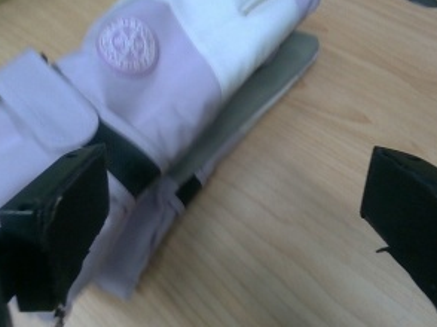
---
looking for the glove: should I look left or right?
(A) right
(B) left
B

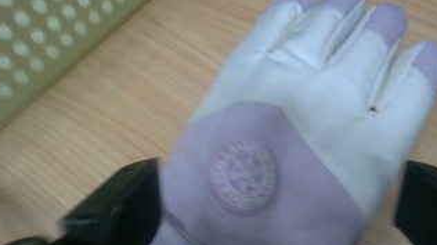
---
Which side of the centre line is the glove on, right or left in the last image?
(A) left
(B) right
B

